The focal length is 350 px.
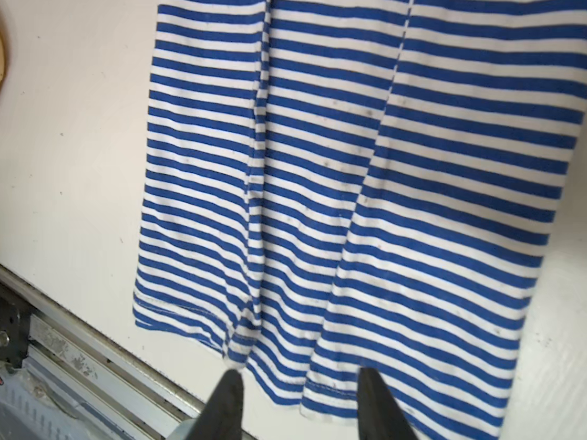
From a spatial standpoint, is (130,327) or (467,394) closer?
(467,394)

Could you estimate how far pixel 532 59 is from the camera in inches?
5.60

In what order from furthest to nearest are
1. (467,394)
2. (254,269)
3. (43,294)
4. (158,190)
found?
(43,294) → (158,190) → (254,269) → (467,394)

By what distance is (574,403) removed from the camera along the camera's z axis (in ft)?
0.538

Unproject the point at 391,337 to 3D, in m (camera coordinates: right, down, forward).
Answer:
(0.052, 0.057, 0.192)

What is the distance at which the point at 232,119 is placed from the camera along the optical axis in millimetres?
206

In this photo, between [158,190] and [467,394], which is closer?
[467,394]

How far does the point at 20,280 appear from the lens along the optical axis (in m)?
0.333

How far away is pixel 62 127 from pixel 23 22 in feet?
0.282

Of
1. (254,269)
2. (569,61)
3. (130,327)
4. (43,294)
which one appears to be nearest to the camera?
(569,61)

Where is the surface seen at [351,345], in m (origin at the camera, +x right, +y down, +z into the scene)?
(0.032, 0.065, 0.202)

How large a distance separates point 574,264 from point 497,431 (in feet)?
0.280

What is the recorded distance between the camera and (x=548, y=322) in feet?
0.530

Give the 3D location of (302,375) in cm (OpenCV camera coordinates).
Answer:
(0.6, 8.6, 21.8)

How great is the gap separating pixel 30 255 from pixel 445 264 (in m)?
0.337

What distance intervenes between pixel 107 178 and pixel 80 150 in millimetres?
33

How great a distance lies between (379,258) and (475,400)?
0.259 ft

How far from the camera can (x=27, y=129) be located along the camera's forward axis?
288 mm

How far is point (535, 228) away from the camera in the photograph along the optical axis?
155 mm

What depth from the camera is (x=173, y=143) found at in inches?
8.88

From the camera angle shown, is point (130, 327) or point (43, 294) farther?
point (43, 294)

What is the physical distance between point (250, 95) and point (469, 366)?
0.175 metres

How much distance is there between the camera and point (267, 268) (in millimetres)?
215
